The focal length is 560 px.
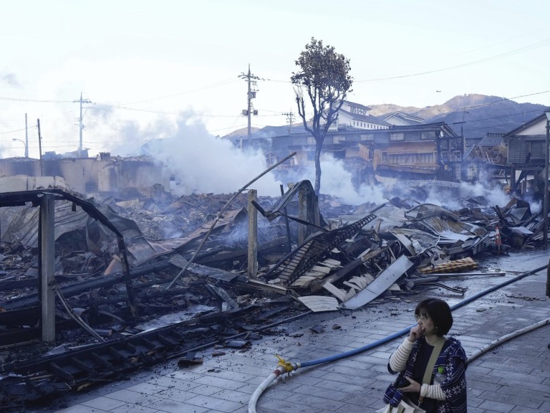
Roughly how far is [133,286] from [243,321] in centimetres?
309

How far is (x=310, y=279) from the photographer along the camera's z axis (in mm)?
12111

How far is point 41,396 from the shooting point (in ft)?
19.7

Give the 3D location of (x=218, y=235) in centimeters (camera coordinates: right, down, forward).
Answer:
(-163, 84, 1608)

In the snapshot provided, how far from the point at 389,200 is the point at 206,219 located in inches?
497

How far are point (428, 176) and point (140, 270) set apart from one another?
1288 inches

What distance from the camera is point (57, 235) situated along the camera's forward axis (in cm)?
1554

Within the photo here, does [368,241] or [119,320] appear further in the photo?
[368,241]

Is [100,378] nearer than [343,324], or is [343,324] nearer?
[100,378]

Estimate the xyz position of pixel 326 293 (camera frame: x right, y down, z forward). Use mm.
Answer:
(1086, 1846, 11826)

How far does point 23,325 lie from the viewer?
9.00 meters

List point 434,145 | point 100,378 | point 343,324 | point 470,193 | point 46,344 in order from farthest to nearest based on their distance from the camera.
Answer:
1. point 434,145
2. point 470,193
3. point 343,324
4. point 46,344
5. point 100,378

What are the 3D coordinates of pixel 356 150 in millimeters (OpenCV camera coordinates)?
(6942, -4742, 47646)

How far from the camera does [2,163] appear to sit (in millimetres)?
45089

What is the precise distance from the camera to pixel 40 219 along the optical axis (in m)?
8.40

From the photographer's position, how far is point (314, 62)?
1084 inches

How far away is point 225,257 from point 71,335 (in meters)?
5.88

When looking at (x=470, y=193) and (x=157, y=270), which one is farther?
(x=470, y=193)

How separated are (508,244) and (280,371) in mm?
16453

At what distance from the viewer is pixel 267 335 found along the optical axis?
900 centimetres

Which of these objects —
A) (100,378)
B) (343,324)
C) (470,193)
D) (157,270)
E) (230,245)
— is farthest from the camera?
(470,193)

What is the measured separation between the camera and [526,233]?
2064 centimetres

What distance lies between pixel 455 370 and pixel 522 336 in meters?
5.75
